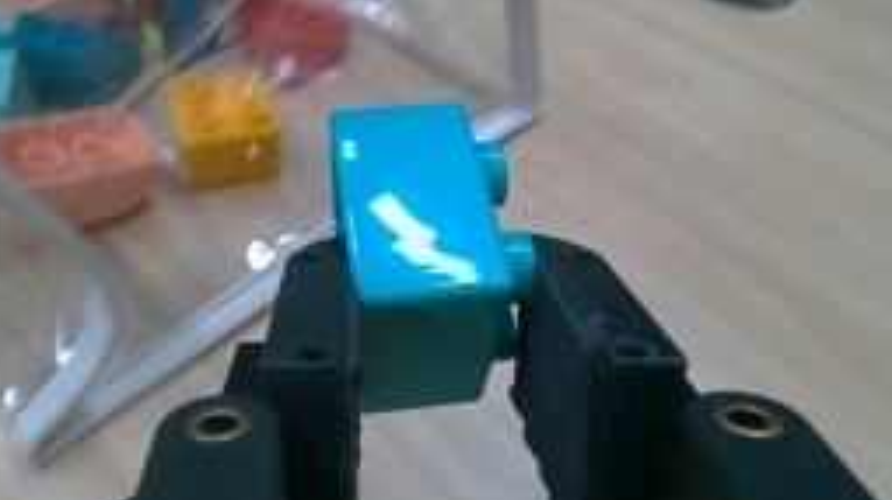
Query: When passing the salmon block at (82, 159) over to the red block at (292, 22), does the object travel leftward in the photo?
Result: no
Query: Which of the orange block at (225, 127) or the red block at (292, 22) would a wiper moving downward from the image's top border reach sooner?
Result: the red block
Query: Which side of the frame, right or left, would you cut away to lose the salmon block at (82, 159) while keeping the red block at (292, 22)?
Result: left
